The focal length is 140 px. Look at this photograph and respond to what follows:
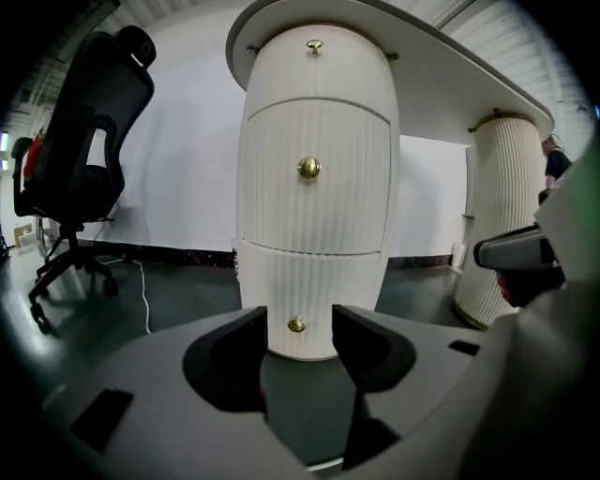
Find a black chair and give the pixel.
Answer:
(88, 122)

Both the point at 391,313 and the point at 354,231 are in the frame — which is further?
the point at 391,313

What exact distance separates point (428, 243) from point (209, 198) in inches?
50.34

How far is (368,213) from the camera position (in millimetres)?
195

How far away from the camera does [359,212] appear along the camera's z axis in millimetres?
190

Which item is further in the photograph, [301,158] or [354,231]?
[354,231]

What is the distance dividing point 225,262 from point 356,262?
62.5cm

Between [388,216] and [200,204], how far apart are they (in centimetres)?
72.2

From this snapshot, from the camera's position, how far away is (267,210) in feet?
0.66

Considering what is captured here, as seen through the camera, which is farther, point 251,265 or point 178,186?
point 178,186

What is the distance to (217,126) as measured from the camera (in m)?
0.50

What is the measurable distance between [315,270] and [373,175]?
163 mm

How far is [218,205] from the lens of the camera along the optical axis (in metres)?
0.58

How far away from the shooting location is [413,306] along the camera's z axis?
44.6 cm

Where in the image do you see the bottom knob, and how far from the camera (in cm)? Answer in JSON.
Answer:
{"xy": [295, 325], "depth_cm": 21.0}

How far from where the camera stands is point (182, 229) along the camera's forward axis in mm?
578

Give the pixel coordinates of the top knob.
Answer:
[316, 44]

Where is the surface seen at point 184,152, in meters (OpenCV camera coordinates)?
(-0.568, -0.426, 0.503)

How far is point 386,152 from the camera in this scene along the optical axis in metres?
0.18

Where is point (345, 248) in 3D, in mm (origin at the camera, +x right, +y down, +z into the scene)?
(63, 13, 196)
